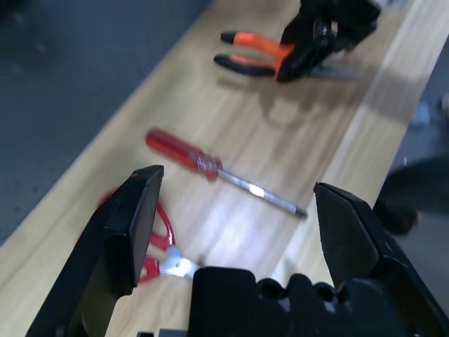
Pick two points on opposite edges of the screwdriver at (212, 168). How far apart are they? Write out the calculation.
Real span ~ 18.3 cm
Edges: (146, 134), (306, 216)
Apparent span = sqrt((306 - 146)**2 + (216 - 134)**2) = 180 px
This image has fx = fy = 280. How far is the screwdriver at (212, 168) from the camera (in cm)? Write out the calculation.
Depth = focal length * real span / apparent span = 280 * 18.3 / 180 = 28.5 cm
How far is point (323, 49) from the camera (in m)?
0.255
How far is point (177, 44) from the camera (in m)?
0.354
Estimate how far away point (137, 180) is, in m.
0.102
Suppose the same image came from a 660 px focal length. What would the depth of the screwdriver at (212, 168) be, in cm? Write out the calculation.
Depth = focal length * real span / apparent span = 660 * 18.3 / 180 = 67.1 cm
